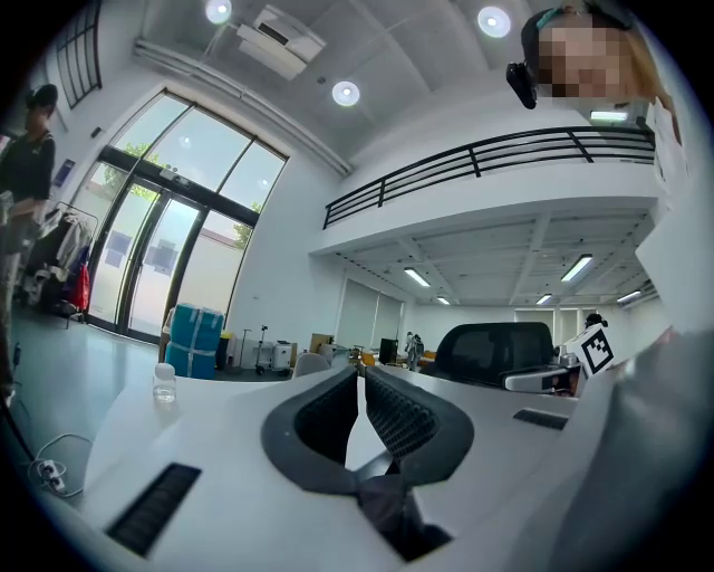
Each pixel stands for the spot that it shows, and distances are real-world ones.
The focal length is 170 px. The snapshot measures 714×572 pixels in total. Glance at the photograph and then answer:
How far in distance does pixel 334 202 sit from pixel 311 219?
2.002 ft

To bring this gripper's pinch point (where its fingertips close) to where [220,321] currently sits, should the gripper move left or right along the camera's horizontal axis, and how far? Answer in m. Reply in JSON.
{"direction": "left", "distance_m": 1.491}

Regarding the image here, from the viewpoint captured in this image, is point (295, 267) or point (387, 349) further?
point (387, 349)

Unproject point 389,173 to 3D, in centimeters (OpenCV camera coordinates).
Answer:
(54.7, -191.4, 258.2)

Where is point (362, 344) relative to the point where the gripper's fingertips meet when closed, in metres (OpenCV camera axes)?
(0.098, 1.606, 4.389)

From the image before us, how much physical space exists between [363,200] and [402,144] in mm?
1475

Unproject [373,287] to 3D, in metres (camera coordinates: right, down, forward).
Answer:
(0.431, 0.089, 4.814)

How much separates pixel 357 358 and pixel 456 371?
4131 millimetres

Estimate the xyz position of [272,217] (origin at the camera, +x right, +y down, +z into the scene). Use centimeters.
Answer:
(-158.3, -124.9, 281.6)

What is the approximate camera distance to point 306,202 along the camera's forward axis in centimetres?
329.6

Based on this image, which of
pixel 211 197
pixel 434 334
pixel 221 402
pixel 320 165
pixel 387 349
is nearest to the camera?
pixel 221 402

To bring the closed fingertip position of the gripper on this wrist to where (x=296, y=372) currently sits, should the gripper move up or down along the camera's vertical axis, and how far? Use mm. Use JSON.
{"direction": "down", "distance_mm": 604}

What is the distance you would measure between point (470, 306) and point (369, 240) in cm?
444.3

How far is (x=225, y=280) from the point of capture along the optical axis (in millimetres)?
2396

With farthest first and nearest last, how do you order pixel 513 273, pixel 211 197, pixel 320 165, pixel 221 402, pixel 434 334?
pixel 434 334 > pixel 320 165 > pixel 513 273 > pixel 211 197 > pixel 221 402

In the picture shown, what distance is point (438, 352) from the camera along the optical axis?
0.487 m

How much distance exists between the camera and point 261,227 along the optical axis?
2.683 m

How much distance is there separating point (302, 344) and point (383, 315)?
2.791 m

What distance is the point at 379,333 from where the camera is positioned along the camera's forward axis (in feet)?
16.679

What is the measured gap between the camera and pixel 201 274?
2101 mm

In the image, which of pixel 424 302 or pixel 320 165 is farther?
pixel 424 302

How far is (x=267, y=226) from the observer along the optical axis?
275.1 cm

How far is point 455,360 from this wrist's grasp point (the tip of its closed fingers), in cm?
48.1

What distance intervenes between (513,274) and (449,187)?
2787 millimetres

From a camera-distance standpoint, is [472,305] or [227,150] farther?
[472,305]

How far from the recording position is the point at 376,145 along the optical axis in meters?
3.069

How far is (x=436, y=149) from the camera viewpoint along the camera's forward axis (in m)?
2.165
